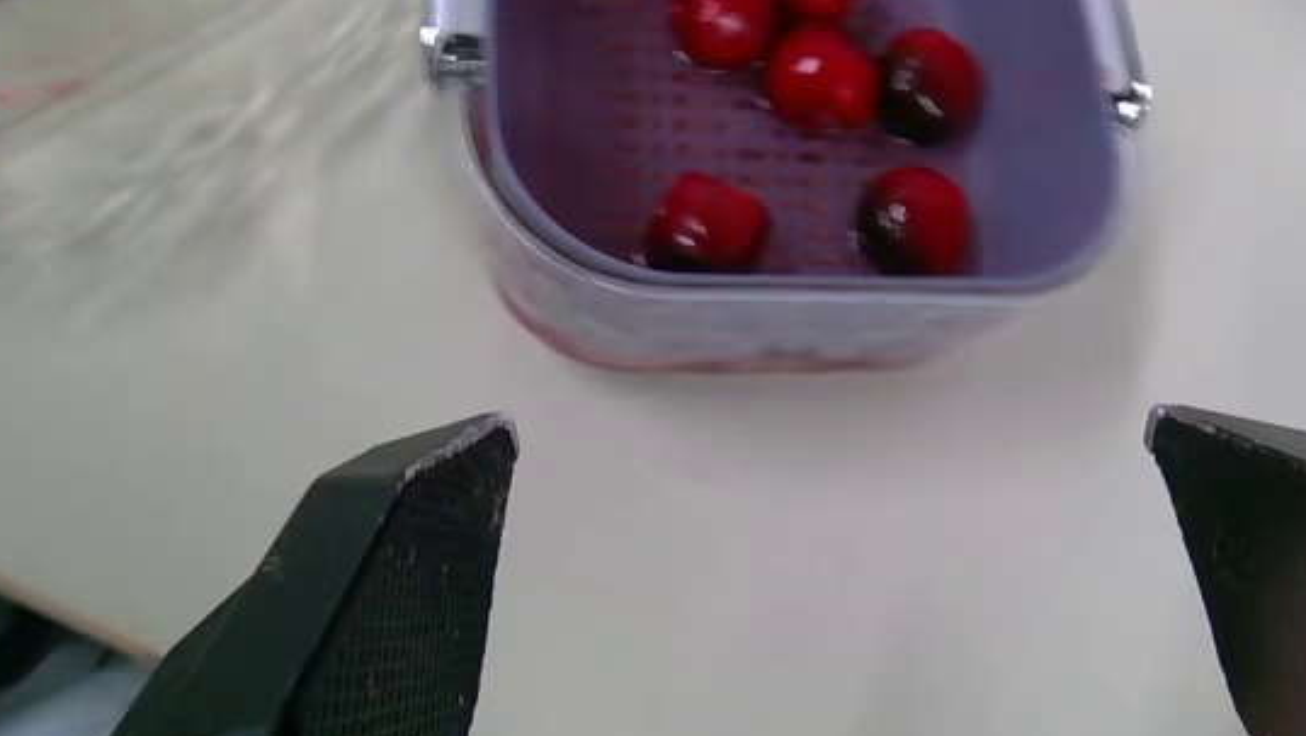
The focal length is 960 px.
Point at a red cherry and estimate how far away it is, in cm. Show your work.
Position in the image: (719, 10)
Endpoints: (671, 10), (773, 10)
Span in the image = 773 − 671 = 102 px
Actual span ≈ 2.8 cm
Distance from the camera = focal length × actual span ÷ span in the image = 960 × 2.8 ÷ 102 = 26.4 cm
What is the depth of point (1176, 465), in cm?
9.9
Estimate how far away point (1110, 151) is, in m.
0.227
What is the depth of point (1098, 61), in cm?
23.3
